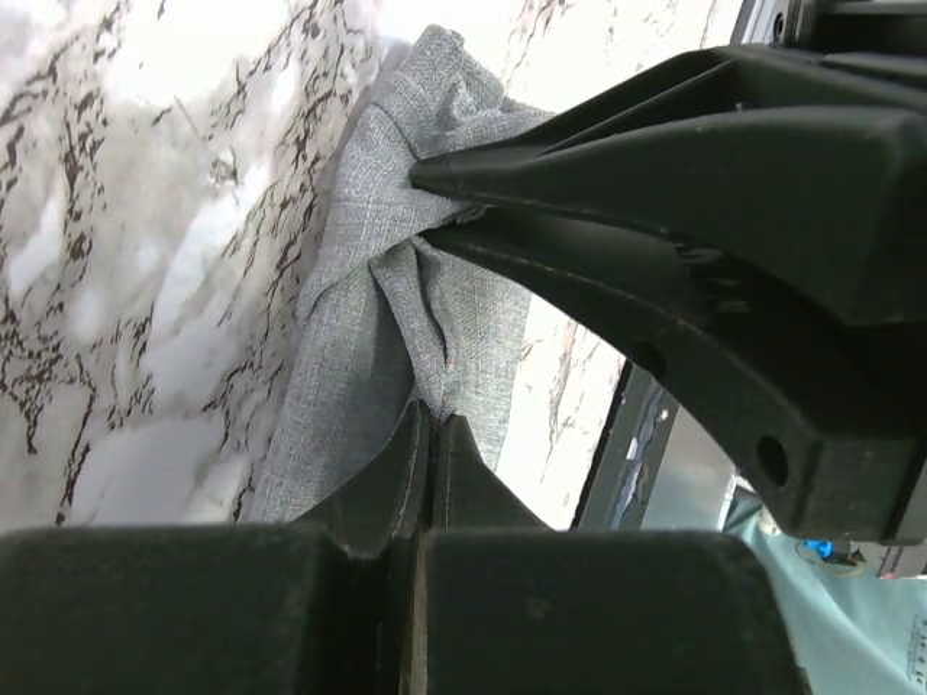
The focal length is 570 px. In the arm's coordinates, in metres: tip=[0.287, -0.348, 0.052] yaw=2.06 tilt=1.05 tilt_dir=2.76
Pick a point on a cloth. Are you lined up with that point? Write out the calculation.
Cloth: pixel (400, 319)
Where the gripper would land if lowered straight down: (386, 408)
Offset right in the image: about 0.000 m
Offset up in the image: about 0.026 m
Image right, in the arm's axes = (cos(yaw), sin(yaw)) = (cos(2.06), sin(2.06)) = (-0.470, 0.883)
Image up, in the arm's axes = (-sin(yaw), cos(yaw)) = (-0.883, -0.470)
Move = offset right * image right + offset up * image up = 0.000 * (-0.470, 0.883) + 0.026 * (-0.883, -0.470) = (-0.023, -0.012) m
Goal = tip + move = (0.287, -0.348) + (-0.023, -0.012) = (0.264, -0.360) m
Distance to move = sqrt((-0.023)^2 + (-0.012)^2) = 0.026 m
Lined up (within 0.02 m)? 0.026 >= 0.02, so no
